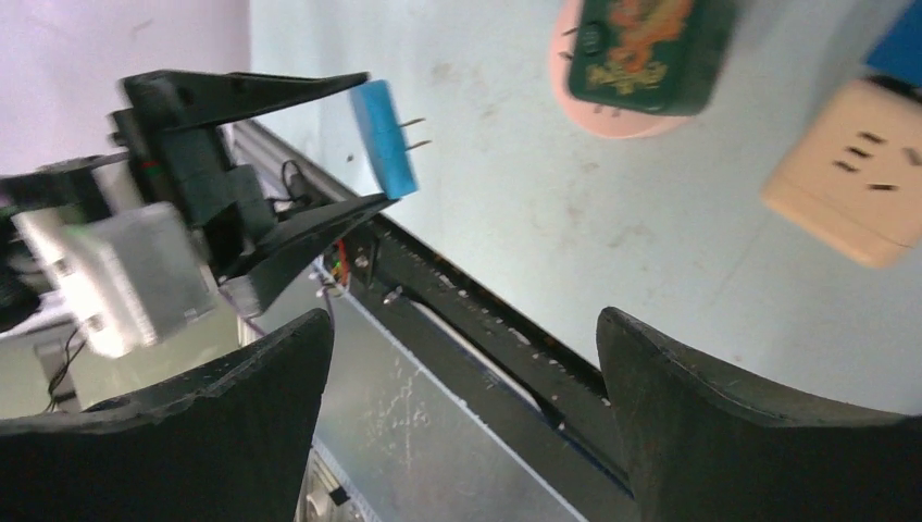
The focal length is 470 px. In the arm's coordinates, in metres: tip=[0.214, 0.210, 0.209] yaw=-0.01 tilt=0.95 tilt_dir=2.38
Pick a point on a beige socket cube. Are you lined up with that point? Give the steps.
Beige socket cube: at (843, 187)
Going straight down, the gripper lands at: (705, 218)
Offset right in the picture ≈ 0.071 m
Offset up in the picture ≈ 0.033 m
Picture right, in the arm's axes = (cos(yaw), sin(yaw)) = (cos(-0.01), sin(-0.01)) = (1.000, -0.010)
Picture up, in the arm's axes = (-sin(yaw), cos(yaw)) = (0.010, 1.000)
Move = offset right × picture right + offset up × picture up = 0.071 × (1.000, -0.010) + 0.033 × (0.010, 1.000) = (0.071, 0.032) m
Target = tip + move = (0.214, 0.210) + (0.071, 0.032) = (0.285, 0.242) m
Length of the move = √(0.071² + 0.032²) = 0.078 m
Lined up (within 0.02 m)? 0.078 ≥ 0.02, so no
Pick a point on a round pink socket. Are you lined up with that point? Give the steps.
Round pink socket: at (612, 122)
Going straight down, the gripper lands at: (705, 218)
Offset right in the picture ≈ -0.051 m
Offset up in the picture ≈ 0.057 m
Picture right, in the arm's axes = (cos(yaw), sin(yaw)) = (cos(-0.01), sin(-0.01)) = (1.000, -0.010)
Picture up, in the arm's axes = (-sin(yaw), cos(yaw)) = (0.010, 1.000)
Move = offset right × picture right + offset up × picture up = -0.051 × (1.000, -0.010) + 0.057 × (0.010, 1.000) = (-0.050, 0.058) m
Target = tip + move = (0.214, 0.210) + (-0.050, 0.058) = (0.164, 0.268) m
Length of the move = √((-0.050)² + 0.058²) = 0.077 m
Lined up (within 0.02 m)? 0.077 ≥ 0.02, so no
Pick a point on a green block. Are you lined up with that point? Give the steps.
Green block: at (651, 42)
Going straight down, the gripper lands at: (705, 218)
Offset right in the picture ≈ -0.003 m
Offset up in the picture ≈ 0.092 m
Picture right, in the arm's axes = (cos(yaw), sin(yaw)) = (cos(-0.01), sin(-0.01)) = (1.000, -0.010)
Picture up, in the arm's axes = (-sin(yaw), cos(yaw)) = (0.010, 1.000)
Move = offset right × picture right + offset up × picture up = -0.003 × (1.000, -0.010) + 0.092 × (0.010, 1.000) = (-0.002, 0.092) m
Target = tip + move = (0.214, 0.210) + (-0.002, 0.092) = (0.212, 0.302) m
Length of the move = √((-0.002)² + 0.092²) = 0.092 m
Lined up (within 0.02 m)? 0.092 ≥ 0.02, so no
